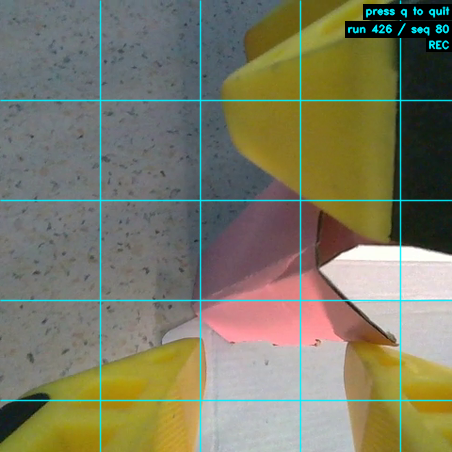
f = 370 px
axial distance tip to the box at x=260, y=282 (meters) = 0.02
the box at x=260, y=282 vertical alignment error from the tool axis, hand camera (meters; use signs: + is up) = 0.01
